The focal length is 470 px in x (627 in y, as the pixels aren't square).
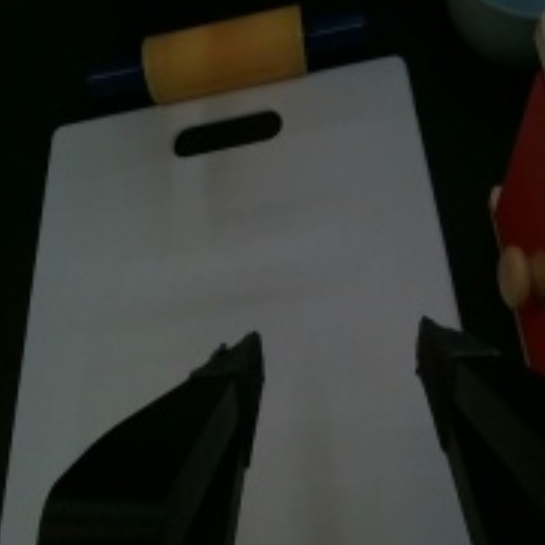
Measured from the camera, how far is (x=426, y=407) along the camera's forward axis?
0.807ft

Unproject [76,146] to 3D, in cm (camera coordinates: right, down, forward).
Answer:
(-14.4, -7.0, 36.4)

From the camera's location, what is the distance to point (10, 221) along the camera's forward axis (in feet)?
1.144

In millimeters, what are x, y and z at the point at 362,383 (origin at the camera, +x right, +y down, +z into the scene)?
(50, 46, 257)

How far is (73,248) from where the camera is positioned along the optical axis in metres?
0.329

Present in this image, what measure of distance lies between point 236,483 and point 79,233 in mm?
254

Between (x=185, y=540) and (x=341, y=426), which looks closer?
(x=185, y=540)

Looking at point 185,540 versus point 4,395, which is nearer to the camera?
point 185,540

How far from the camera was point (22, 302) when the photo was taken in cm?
32.0

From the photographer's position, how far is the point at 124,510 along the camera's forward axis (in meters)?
0.073

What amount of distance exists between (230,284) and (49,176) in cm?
15.9

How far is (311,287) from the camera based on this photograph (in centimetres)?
28.5

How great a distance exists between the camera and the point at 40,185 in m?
0.357

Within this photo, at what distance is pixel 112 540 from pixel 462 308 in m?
0.234

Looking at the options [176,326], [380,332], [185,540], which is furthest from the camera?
[176,326]

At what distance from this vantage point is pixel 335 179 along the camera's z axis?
1.021 feet

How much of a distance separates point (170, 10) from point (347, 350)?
271 millimetres
